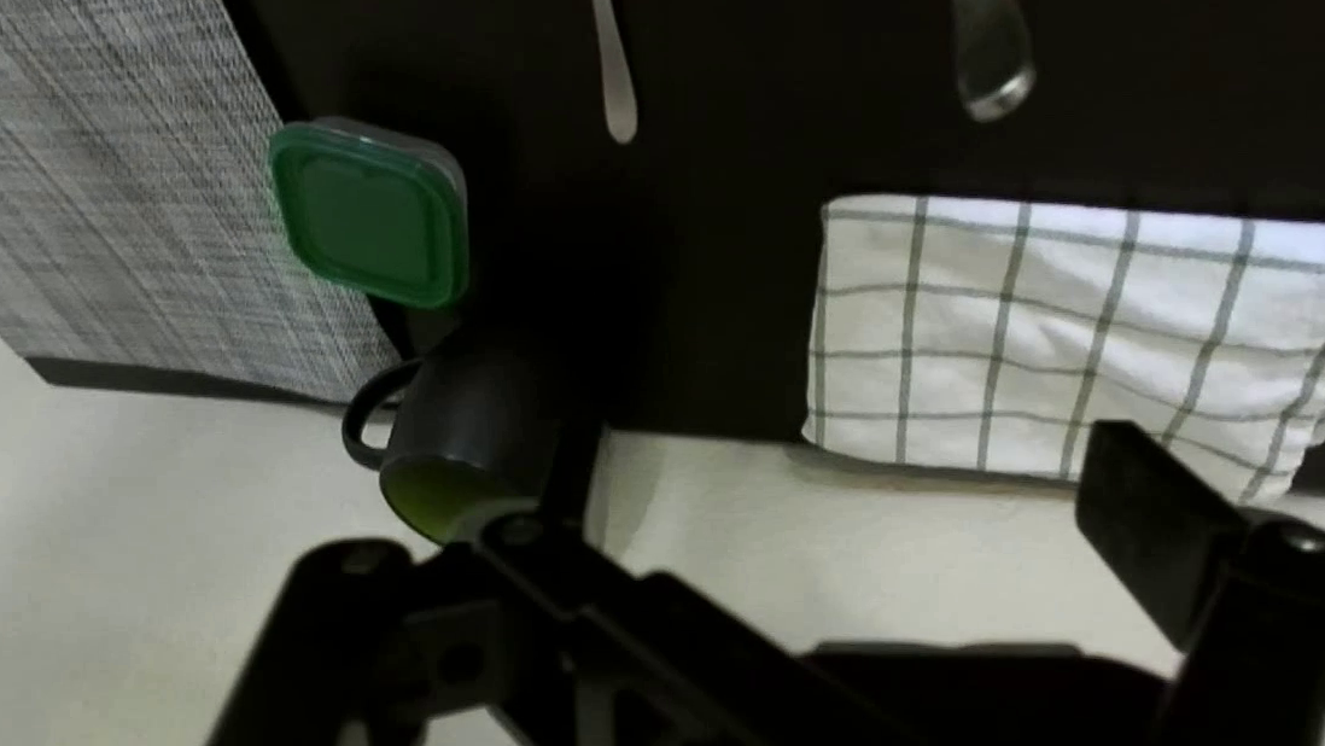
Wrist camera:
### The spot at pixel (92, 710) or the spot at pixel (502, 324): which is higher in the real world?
the spot at pixel (92, 710)

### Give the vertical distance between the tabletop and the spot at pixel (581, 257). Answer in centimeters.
0.0cm

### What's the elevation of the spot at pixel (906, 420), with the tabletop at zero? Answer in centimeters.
2.3cm

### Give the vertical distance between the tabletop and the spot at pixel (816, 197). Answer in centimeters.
0.0cm

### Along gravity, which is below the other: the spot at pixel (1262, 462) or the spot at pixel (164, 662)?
the spot at pixel (1262, 462)

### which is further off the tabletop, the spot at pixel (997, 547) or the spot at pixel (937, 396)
the spot at pixel (997, 547)

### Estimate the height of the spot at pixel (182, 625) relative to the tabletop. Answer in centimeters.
16.2cm

